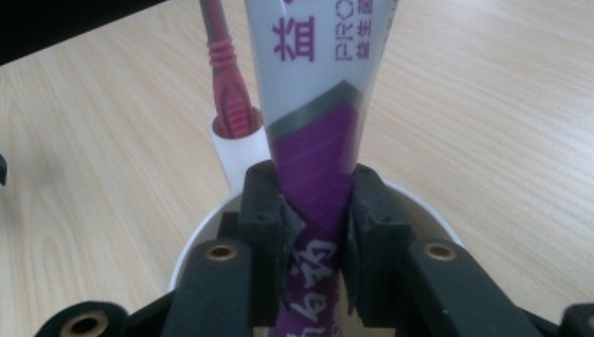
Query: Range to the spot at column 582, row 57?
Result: It's 12.3 inches away.
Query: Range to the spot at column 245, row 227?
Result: It's 2.8 inches away.
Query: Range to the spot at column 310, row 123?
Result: It's 3.0 inches away.
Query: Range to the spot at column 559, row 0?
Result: It's 14.8 inches away.
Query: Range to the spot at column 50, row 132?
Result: It's 12.1 inches away.
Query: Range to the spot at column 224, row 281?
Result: It's 2.4 inches away.
